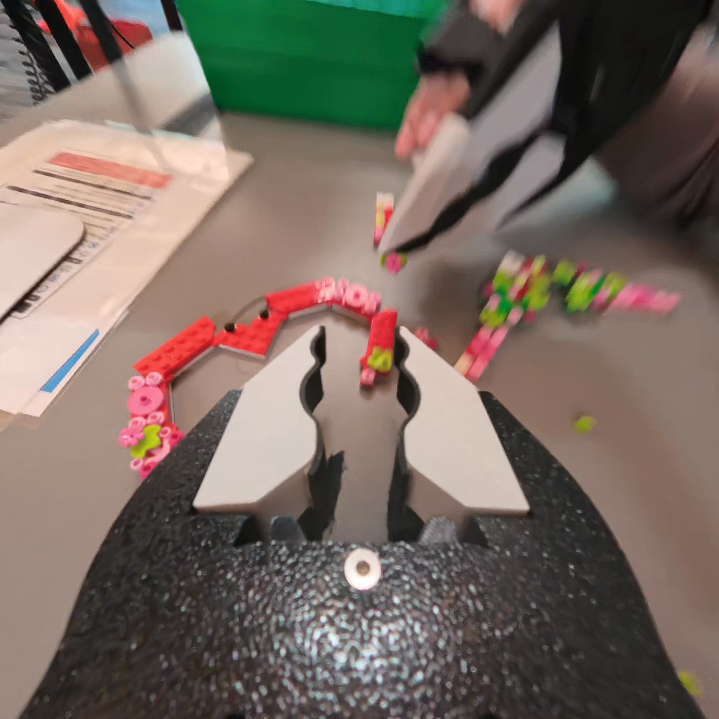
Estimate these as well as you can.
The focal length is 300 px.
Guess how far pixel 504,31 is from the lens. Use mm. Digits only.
121
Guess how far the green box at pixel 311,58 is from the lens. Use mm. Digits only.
303
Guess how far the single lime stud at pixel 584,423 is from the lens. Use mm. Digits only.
175
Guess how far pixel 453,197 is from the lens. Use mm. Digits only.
145
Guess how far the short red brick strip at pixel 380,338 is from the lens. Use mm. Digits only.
189
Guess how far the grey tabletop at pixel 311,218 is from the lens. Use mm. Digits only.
266
